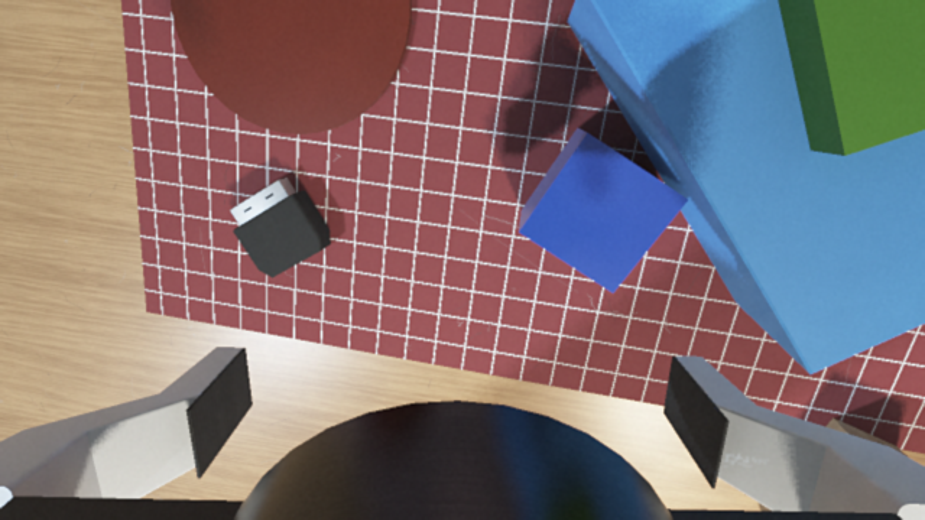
Which way is the cube located at (599, 211) from the fingertips, left or right, and how far, in centimetres?
Answer: 4.7 cm right.
With 23 cm more along my pointing direction, would I still be short of the plug?
Answer: No.
How much do the fingers need to go left or right to get in line with the coaster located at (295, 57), in centimetres?
Answer: 6.7 cm left.
I need the offset from my fingertips to the box located at (762, 175) along my own left/right, up/down and forward/back axes. I need it in centimetres.
Answer: 8.3 cm right; 4.8 cm up; 2.7 cm forward.
